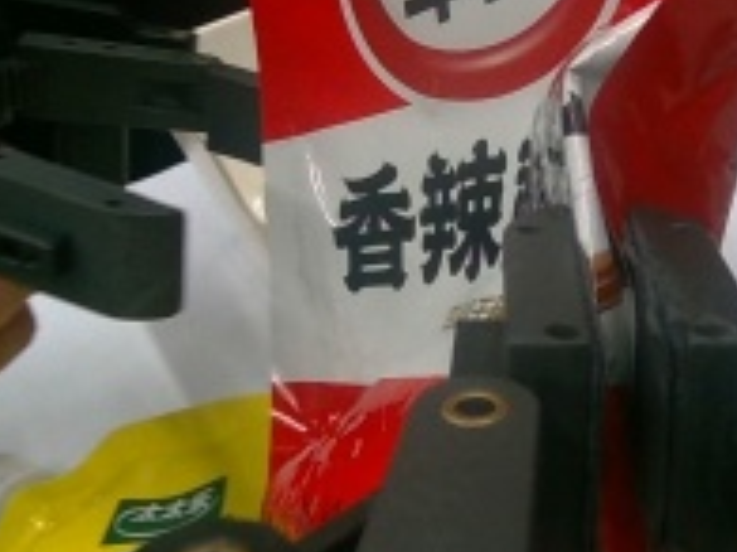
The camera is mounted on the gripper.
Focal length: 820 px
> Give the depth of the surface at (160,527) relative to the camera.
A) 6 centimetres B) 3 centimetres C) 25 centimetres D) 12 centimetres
C) 25 centimetres
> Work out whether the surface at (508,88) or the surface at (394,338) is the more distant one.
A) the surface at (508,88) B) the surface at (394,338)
B) the surface at (394,338)
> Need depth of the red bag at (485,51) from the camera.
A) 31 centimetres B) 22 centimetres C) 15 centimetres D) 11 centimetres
C) 15 centimetres
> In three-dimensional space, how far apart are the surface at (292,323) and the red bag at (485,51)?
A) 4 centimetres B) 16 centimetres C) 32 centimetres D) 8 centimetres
D) 8 centimetres
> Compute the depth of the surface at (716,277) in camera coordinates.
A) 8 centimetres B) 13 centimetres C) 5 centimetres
A) 8 centimetres
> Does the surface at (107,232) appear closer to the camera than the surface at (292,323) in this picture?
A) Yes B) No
A) Yes
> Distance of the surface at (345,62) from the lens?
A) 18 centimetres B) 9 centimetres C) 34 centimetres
A) 18 centimetres
